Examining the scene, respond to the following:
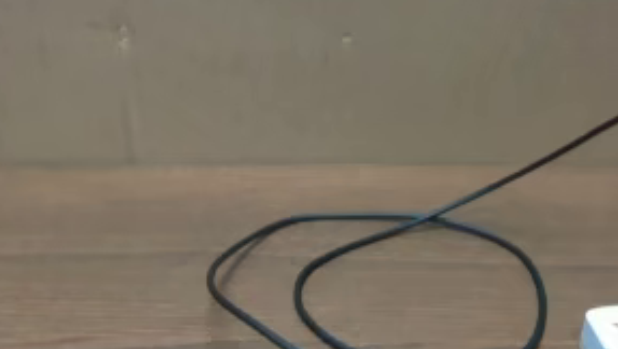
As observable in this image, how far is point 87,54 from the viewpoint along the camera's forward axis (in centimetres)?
61.0

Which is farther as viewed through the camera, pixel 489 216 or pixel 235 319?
pixel 489 216

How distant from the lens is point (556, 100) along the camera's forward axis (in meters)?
0.613

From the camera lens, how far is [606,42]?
0.593 meters

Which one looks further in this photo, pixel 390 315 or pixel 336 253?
pixel 336 253

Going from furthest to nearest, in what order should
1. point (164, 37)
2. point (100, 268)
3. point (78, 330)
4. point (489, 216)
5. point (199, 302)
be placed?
point (164, 37), point (489, 216), point (100, 268), point (199, 302), point (78, 330)

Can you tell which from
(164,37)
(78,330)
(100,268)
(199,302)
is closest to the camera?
(78,330)

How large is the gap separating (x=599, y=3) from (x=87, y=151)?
1.520 feet

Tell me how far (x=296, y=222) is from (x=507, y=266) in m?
0.158

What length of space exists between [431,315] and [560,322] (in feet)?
0.251

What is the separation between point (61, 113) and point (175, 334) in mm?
304

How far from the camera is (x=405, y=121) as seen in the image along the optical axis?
2.049 feet

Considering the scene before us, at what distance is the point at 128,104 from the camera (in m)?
0.626

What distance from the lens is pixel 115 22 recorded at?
59.8cm

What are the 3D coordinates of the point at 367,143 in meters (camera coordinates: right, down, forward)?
(0.052, -0.028, 0.634)

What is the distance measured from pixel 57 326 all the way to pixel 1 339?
0.033 metres

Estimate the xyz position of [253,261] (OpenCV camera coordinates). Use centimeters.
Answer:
(-3.9, 6.1, 48.6)

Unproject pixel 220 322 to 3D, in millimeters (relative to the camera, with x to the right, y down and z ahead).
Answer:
(-54, 90, 422)

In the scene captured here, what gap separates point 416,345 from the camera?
1.320 ft

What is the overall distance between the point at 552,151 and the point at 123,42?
390 millimetres

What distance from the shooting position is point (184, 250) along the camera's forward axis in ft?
1.635

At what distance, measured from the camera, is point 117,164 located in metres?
0.645

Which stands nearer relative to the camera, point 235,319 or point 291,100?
point 235,319
